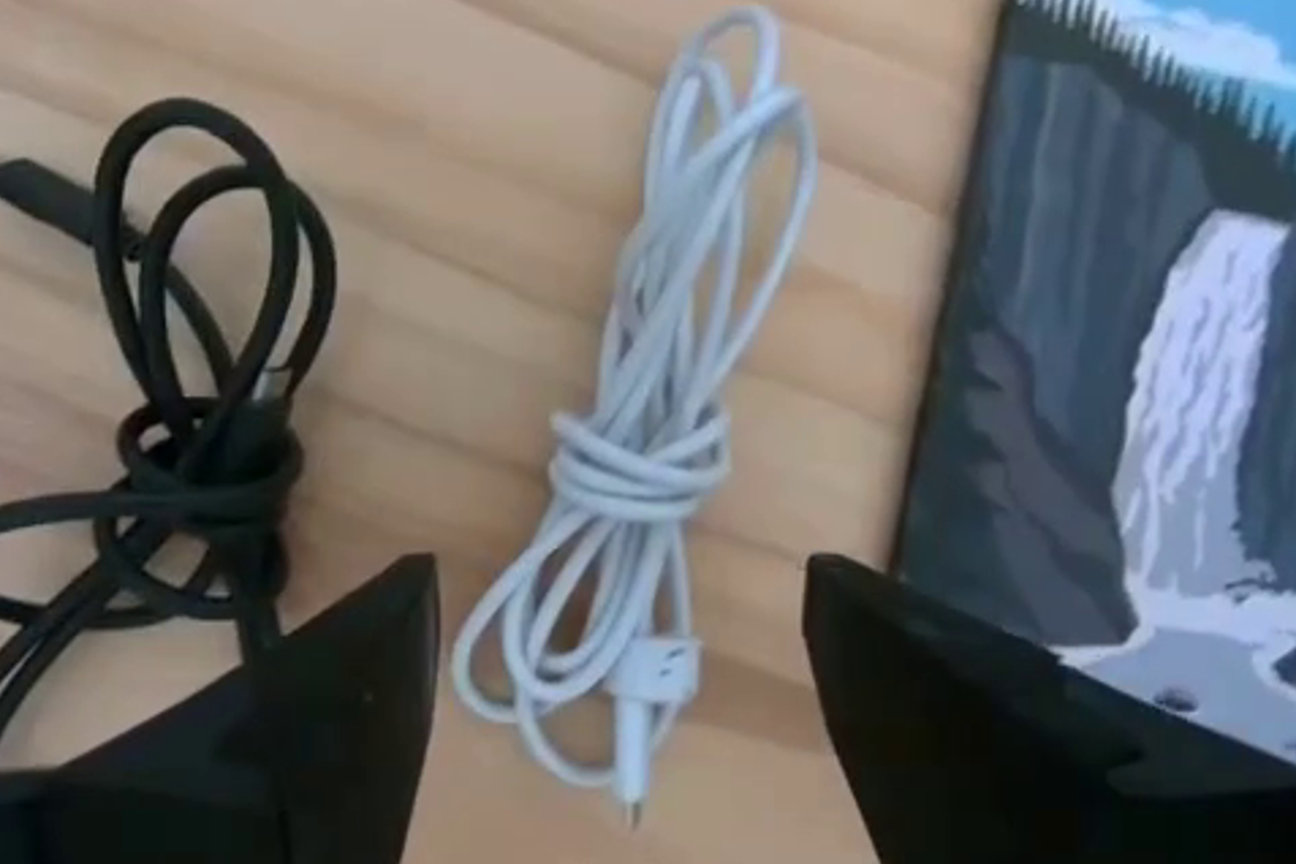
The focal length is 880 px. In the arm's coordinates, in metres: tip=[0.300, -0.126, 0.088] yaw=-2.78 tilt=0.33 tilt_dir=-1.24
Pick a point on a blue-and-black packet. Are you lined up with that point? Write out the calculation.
Blue-and-black packet: at (1183, 349)
Spot straight below the gripper: (593, 505)
Gap right in the image ≈ 0.155 m
Gap up in the image ≈ 0.037 m
Image right, in the arm's axes = (cos(yaw), sin(yaw)) = (cos(-2.78), sin(-2.78)) = (-0.935, -0.354)
Image up, in the arm's axes = (-sin(yaw), cos(yaw)) = (0.354, -0.935)
Move = gap right · image right + gap up · image up = 0.155 · (-0.935, -0.354) + 0.037 · (0.354, -0.935) = (-0.132, -0.089) m
Target = tip + move = (0.300, -0.126) + (-0.132, -0.089) = (0.168, -0.215) m
Length of the move = √((-0.132)² + (-0.089)²) = 0.159 m
Lined up (within 0.02 m)? 0.159 ≥ 0.02, so no
